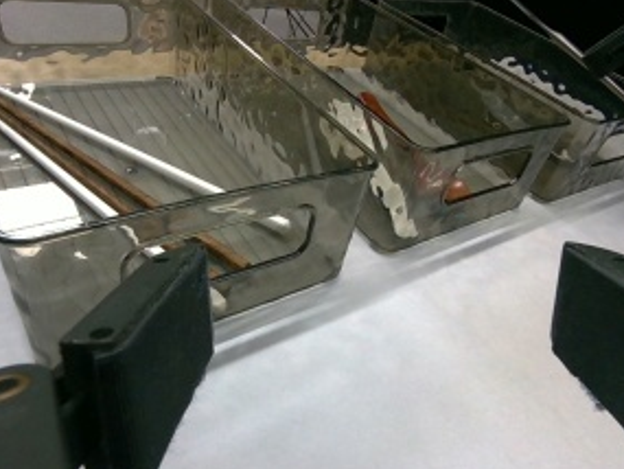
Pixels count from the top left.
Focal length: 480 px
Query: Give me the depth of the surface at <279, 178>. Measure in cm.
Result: 30.2 centimetres.
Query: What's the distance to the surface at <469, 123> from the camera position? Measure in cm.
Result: 39.7 centimetres.
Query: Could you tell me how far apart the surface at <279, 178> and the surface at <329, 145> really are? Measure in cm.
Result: 6.2 centimetres.
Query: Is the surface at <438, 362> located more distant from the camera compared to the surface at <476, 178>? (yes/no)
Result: No.
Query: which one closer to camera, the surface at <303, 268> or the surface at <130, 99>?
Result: The surface at <303, 268>.
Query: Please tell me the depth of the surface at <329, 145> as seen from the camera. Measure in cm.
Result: 24.9 centimetres.
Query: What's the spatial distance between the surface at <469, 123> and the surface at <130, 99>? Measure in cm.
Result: 27.4 centimetres.
